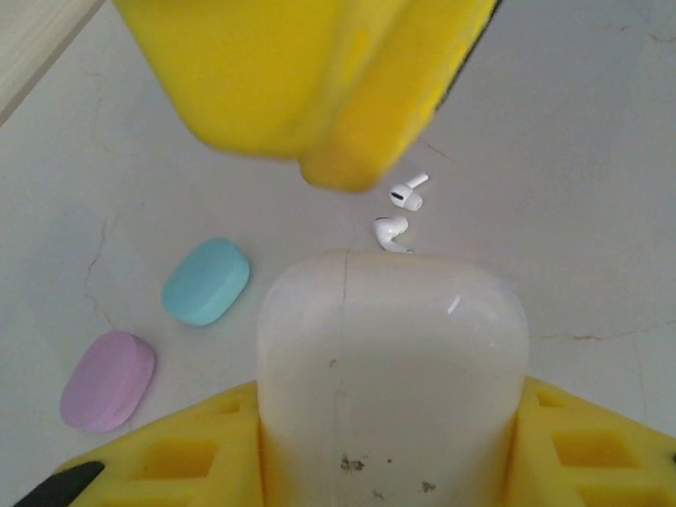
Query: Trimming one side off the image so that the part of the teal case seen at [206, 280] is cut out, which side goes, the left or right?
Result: left
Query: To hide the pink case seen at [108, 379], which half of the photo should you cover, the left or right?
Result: left
